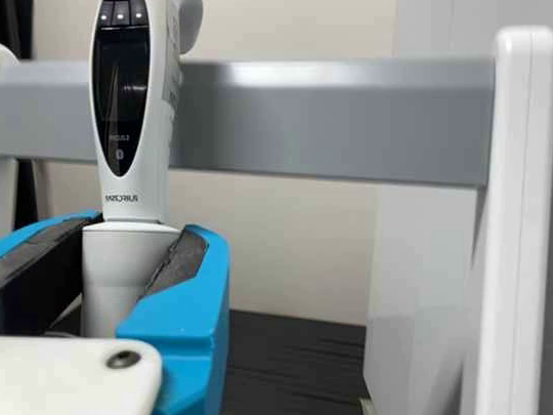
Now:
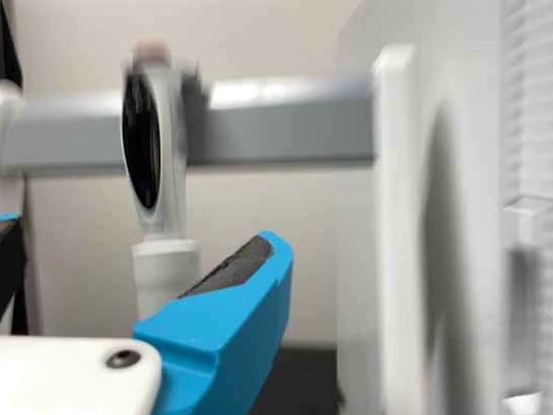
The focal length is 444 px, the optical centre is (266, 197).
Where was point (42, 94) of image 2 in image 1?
[54, 26]
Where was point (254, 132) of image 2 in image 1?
[312, 129]
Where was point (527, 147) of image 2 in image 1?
out of view
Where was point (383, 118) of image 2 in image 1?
[506, 125]
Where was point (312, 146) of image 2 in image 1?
[394, 155]
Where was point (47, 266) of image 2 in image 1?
[62, 211]
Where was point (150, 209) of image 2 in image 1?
moved
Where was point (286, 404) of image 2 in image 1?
[305, 386]
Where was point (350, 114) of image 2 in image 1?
[454, 114]
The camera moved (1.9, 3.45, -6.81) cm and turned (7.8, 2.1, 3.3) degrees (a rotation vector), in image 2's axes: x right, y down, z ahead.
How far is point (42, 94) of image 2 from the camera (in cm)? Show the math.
Same point in image 1: (54, 26)
Lens distortion: small
Without the rotation = (54, 26) rotated by (-7.8, -2.1, -3.3) degrees = (35, 102)
Disparity in y = 102 − 94 = 8 px, too small to triangulate
Depth by eye ≈ 107.5 cm
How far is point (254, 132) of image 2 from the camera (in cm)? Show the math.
Same point in image 1: (312, 129)
Lens distortion: small
Without the rotation = (312, 129) rotated by (-7.8, -2.1, -3.3) degrees = (293, 188)
Disparity in y = 188 − 132 = 56 px
Pixels from centre = 188 − 197 = -9 px
Depth = (focal length × move down − pixels from centre × move ahead) ÷ disparity = (444 × 3.45 − (-9) × (-6.81)) ÷ 56 = (1531.8 − 61.29) ÷ 56 = 1470.51 ÷ 56 = 26.3 cm
